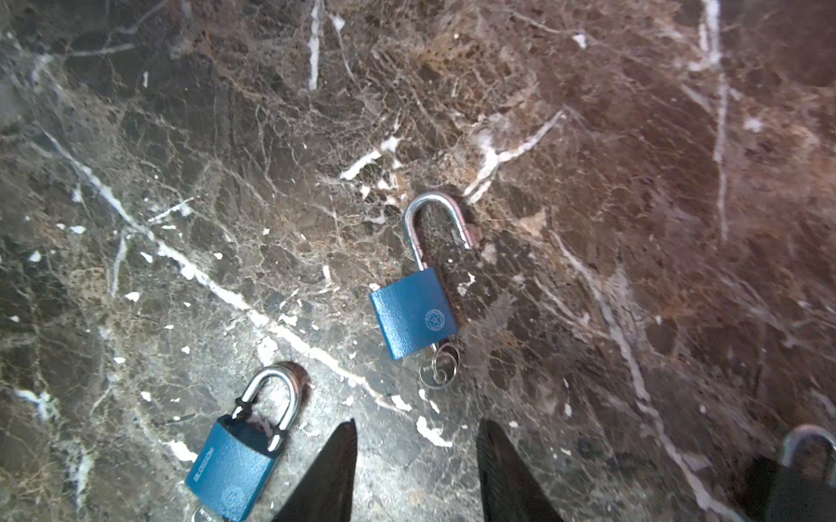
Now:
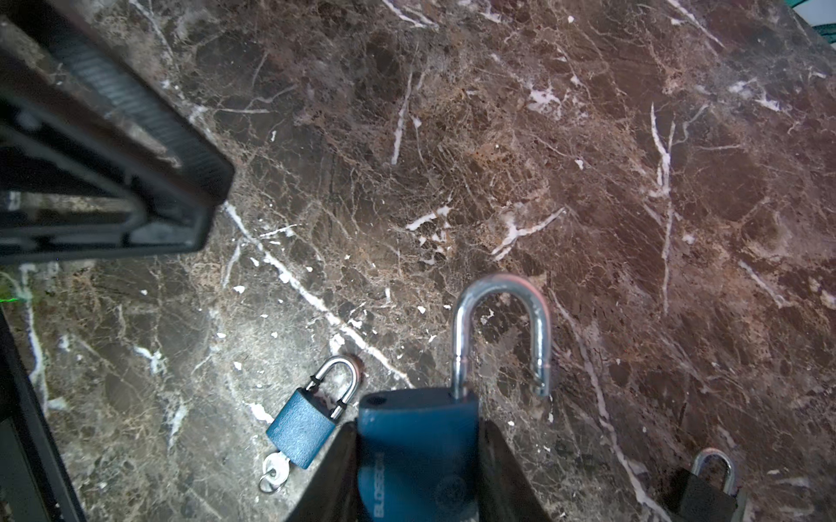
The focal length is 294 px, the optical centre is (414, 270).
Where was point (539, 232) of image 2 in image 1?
[529, 152]
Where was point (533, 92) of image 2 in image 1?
out of view
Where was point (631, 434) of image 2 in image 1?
[684, 417]
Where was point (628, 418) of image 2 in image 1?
[678, 396]
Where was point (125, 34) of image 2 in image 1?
out of view
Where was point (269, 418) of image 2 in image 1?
[195, 457]
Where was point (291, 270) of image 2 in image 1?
[194, 261]
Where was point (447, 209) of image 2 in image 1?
[394, 141]
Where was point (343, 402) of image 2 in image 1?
[281, 429]
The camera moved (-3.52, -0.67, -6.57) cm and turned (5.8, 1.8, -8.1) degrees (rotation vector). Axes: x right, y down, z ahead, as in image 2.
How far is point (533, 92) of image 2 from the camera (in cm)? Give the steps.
Same point in image 1: out of view, so can't triangulate
Depth: about 25.9 cm
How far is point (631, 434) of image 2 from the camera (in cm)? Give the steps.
Same point in image 1: (684, 417)
Lens distortion: small, but non-square pixels can throw off triangulation
Depth: about 21.0 cm
